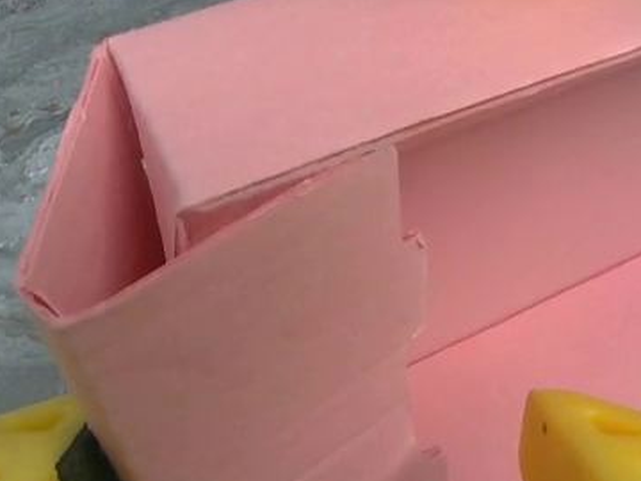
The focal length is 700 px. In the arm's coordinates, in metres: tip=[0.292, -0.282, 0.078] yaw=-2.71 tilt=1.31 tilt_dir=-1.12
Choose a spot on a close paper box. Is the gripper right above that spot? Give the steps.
Close paper box: pixel (381, 196)
Where the gripper would land: (323, 429)
Offset right in the picture ~ 0.009 m
Offset up in the picture ~ 0.006 m
Picture right, in the arm's axes = (cos(yaw), sin(yaw)) = (cos(-2.71), sin(-2.71)) = (-0.908, -0.418)
Picture up, in the arm's axes = (-sin(yaw), cos(yaw)) = (0.418, -0.908)
Move = offset right * picture right + offset up * picture up = 0.009 * (-0.908, -0.418) + 0.006 * (0.418, -0.908) = (-0.006, -0.009) m
New position = tip + move = (0.292, -0.282) + (-0.006, -0.009) = (0.286, -0.291) m
Length of the move = sqrt((-0.006)**2 + (-0.009)**2) = 0.011 m
Lined up (within 0.02 m)? 0.011 < 0.02, so yes
